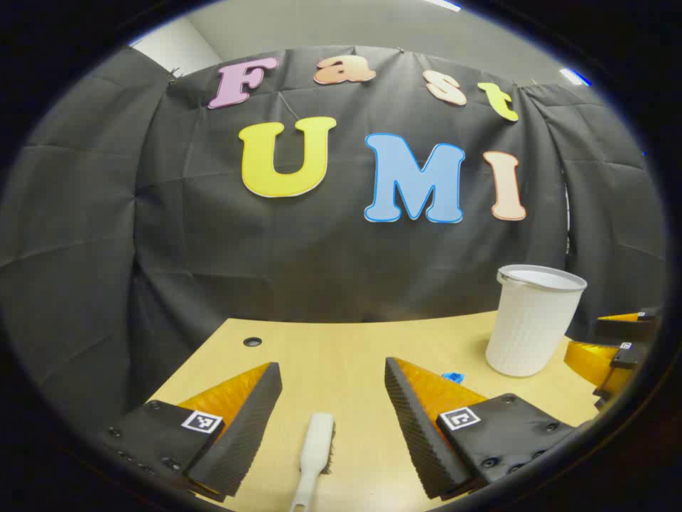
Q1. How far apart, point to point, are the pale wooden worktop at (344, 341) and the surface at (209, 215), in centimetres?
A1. 61.6

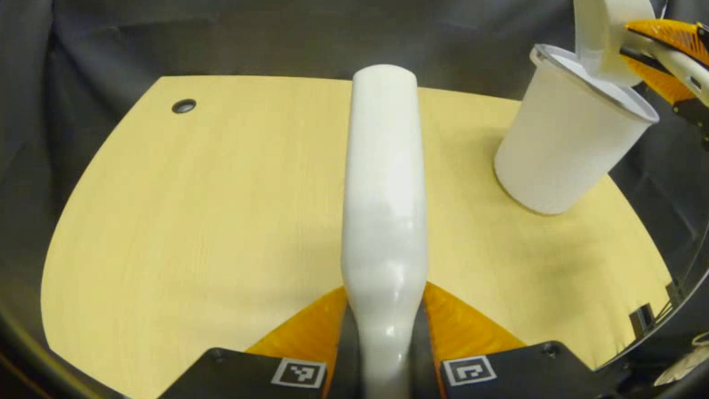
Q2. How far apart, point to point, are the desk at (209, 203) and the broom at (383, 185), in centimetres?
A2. 29.4

